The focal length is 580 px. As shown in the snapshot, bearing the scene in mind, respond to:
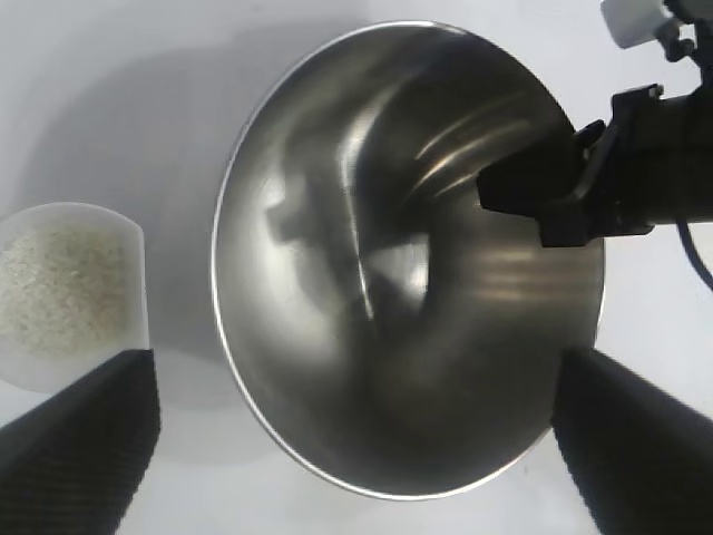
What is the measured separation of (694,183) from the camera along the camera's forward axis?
236 mm

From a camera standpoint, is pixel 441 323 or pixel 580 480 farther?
pixel 441 323

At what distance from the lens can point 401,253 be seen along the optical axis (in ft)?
1.156

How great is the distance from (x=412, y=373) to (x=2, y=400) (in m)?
0.205

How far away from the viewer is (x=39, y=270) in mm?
271

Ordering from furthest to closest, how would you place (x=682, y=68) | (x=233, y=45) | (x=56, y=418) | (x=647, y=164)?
(x=682, y=68) → (x=233, y=45) → (x=647, y=164) → (x=56, y=418)

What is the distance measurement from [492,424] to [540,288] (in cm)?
8.3

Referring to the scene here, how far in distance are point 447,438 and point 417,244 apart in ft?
0.386

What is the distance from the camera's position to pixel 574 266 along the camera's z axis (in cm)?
32.2

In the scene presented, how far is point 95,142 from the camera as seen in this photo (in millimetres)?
300

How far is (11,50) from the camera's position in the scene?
285mm

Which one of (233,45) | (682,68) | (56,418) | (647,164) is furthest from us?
(682,68)

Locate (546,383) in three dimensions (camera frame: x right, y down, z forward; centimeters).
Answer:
(9.5, 6.9, 30.4)

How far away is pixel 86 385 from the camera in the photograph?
10.0 centimetres

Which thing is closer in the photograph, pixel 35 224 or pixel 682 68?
pixel 35 224

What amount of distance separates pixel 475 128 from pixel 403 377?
5.66 inches

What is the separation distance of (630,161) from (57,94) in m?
0.278

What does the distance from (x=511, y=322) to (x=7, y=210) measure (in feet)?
0.882

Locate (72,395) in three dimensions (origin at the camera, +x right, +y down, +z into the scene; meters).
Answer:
(-0.048, 0.024, 0.096)

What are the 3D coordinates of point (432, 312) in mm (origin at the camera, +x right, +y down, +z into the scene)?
(41, 36, 349)

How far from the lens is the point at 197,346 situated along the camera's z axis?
32.0cm

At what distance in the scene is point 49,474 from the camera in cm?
8.3

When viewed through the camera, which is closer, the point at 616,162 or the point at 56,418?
the point at 56,418
